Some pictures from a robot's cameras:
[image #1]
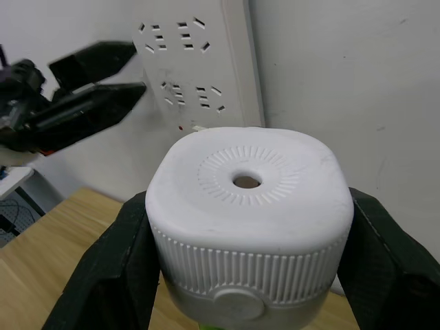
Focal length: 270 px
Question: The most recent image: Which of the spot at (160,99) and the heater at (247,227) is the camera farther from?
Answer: The spot at (160,99).

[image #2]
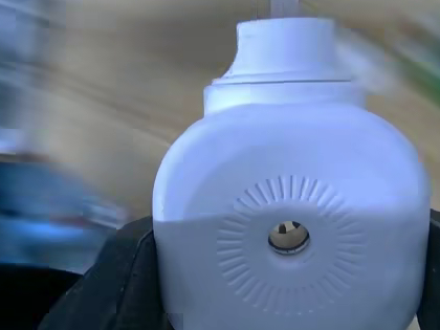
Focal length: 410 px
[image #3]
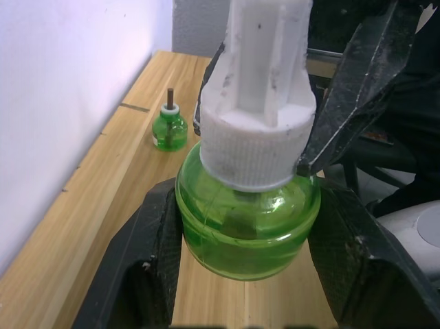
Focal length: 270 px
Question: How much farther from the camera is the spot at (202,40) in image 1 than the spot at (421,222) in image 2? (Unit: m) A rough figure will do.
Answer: 0.08 m.

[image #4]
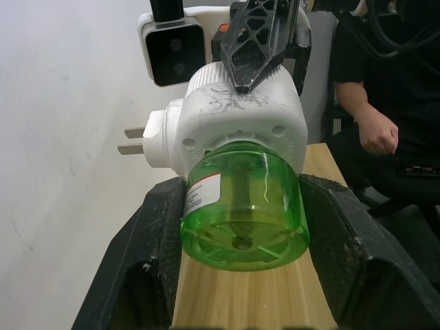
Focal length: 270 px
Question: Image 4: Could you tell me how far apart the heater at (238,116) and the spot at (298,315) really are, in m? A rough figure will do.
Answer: 0.26 m.

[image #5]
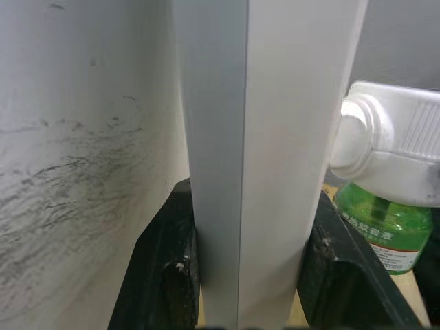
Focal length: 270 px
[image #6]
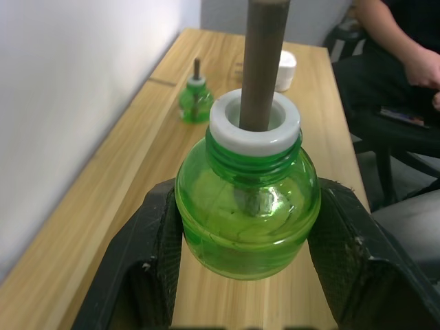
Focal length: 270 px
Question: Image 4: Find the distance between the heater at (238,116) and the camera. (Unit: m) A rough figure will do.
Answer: 0.10 m.

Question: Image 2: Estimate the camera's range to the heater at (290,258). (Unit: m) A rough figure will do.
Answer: 0.08 m.

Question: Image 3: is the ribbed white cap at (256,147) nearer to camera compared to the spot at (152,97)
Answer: Yep.

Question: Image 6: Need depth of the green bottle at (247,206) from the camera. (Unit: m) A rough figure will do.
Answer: 0.07 m.

